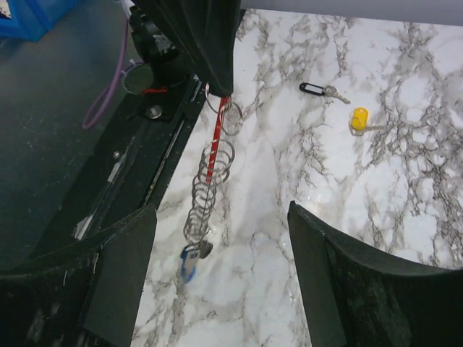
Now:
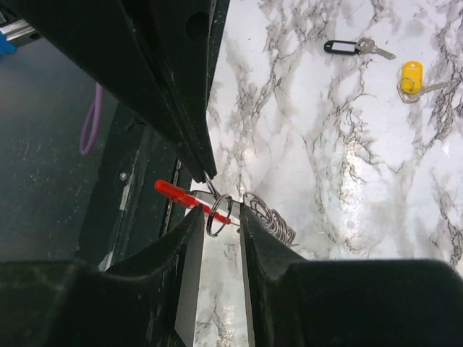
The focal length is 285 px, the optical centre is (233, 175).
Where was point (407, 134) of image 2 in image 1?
[351, 157]
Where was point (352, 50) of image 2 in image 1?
[320, 92]
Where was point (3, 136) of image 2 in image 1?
[8, 106]
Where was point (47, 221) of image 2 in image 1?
[34, 182]
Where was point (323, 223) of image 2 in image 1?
[279, 213]
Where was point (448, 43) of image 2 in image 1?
[387, 100]
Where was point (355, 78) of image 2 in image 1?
[319, 112]
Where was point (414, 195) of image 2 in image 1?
[350, 201]
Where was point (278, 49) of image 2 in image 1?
[264, 81]
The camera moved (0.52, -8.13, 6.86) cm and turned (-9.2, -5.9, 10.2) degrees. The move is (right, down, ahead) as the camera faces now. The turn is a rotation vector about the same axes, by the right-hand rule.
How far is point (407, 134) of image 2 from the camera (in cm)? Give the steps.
Same point in image 1: (351, 157)
Lens distortion: small
With the camera's turn undone = (351, 157) rotated by (9.2, 5.9, -10.2) degrees = (381, 83)
Disparity in y = 83 - 134 = -51 px
Pixels from centre = 83 - 175 = -92 px
Depth = (focal length * move down - pixels from centre * move ahead) / disparity = (285 * (-8.13) - (-92) * 6.86) / (-51) = (-2317.05 - (-631.12)) / (-51) = -1685.93 / (-51) = 33.1 cm
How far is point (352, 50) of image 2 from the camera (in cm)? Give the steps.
Same point in image 1: (320, 92)
Lens distortion: small
With the camera's turn undone = (320, 92) rotated by (9.2, 5.9, -10.2) degrees = (338, 17)
Disparity in y = 17 - 50 = -33 px
Pixels from centre = 17 - 175 = -158 px
Depth = (focal length * move down - pixels from centre * move ahead) / disparity = (285 * (-8.13) - (-158) * 6.86) / (-33) = (-2317.05 - (-1083.88)) / (-33) = -1233.17 / (-33) = 37.4 cm
